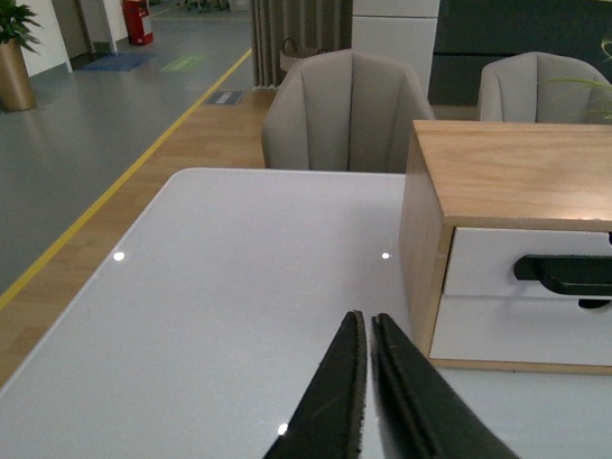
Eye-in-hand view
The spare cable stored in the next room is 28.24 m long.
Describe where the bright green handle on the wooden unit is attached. The handle is black, not green; it's on the white front.
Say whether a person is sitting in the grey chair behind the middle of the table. No, it's empty.
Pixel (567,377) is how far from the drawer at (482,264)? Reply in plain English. It's about 20.9 cm.
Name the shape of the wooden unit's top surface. Rectangular
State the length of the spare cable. 28.24 m
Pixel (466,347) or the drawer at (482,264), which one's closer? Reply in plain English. The drawer at (482,264) is closer to the camera.
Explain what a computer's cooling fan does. It moves air through the computer to carry heat away from its parts.
